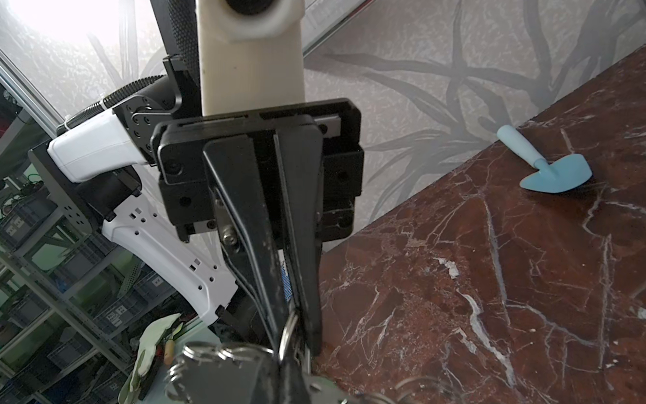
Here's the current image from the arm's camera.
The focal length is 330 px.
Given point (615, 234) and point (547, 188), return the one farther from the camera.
Point (547, 188)
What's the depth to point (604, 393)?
11.6in
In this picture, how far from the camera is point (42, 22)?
23.2in
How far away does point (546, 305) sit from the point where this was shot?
14.5in
